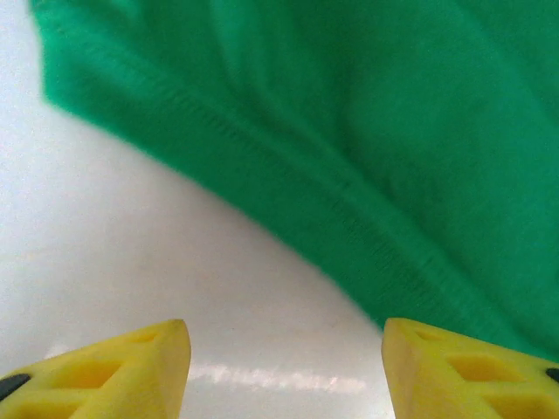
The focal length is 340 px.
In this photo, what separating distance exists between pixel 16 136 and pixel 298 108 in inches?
3.24

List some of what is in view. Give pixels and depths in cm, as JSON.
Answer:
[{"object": "t-shirt", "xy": [393, 131], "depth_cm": 11.5}]

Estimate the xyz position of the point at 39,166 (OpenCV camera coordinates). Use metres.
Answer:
(-0.070, -0.012, 0.099)

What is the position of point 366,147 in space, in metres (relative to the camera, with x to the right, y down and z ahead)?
(0.029, -0.020, 0.114)

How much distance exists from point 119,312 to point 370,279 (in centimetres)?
8.6

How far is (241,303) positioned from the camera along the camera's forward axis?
12.1cm

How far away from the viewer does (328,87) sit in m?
0.11

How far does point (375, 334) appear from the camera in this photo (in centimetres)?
13.6

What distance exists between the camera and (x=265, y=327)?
12.5cm

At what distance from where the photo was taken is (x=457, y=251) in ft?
0.41

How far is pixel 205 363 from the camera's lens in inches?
4.79

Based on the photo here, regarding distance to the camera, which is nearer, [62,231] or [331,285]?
[62,231]

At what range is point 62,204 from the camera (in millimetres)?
102

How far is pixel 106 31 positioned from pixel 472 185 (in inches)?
5.04

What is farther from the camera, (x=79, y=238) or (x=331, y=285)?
(x=331, y=285)

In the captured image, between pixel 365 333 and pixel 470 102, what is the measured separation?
9.5cm

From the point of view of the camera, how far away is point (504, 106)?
0.13 meters

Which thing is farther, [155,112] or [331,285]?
[331,285]
